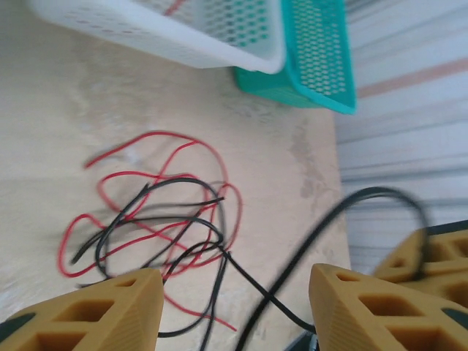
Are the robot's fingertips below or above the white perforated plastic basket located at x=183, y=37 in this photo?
Below

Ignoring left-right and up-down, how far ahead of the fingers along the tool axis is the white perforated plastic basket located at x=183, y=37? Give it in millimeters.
Approx. 168 millimeters

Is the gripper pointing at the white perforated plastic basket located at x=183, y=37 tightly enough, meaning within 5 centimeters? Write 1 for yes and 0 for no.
0

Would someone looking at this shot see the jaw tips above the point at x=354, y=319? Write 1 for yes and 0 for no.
1

